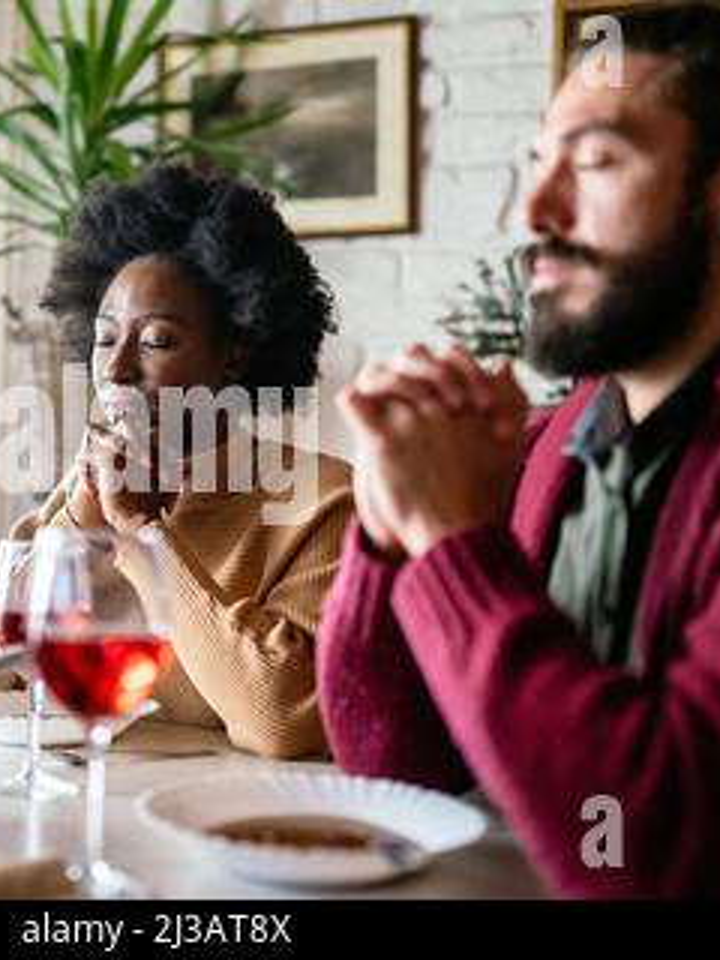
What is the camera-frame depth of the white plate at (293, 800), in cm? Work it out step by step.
Opposite edges: (139, 813), (485, 835)
Real size across the view ≈ 23.0 cm
Size in pixels = √((485 - 139)² + (835 - 813)²) = 347 px
Focal length ≈ 1420 px
Depth = focal length · real size / size in pixels = 1420 · 23.0 / 347 = 94.1 cm
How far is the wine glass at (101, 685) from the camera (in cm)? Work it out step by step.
Opposite edges: (101, 529), (101, 896)
Real size across the view ≈ 23.6 cm
Size in pixels = 896 - 529 = 367 px
Depth = focal length · real size / size in pixels = 1420 · 23.6 / 367 = 91.3 cm
